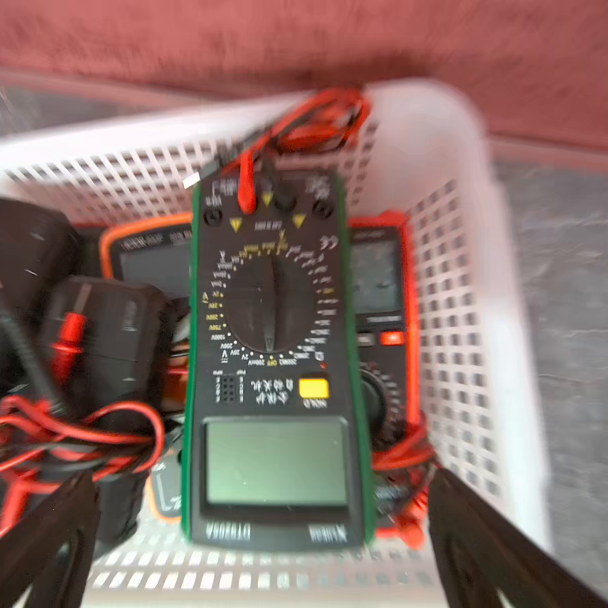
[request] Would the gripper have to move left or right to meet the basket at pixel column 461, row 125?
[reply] Going by the photo, right.
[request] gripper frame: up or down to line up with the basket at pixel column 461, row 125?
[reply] You'd move up.
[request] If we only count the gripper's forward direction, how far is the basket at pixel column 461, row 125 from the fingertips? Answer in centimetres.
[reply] It's 14.5 centimetres.
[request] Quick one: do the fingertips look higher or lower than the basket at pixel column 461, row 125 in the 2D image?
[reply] In the 2D image, the fingertips appear lower than the basket at pixel column 461, row 125.
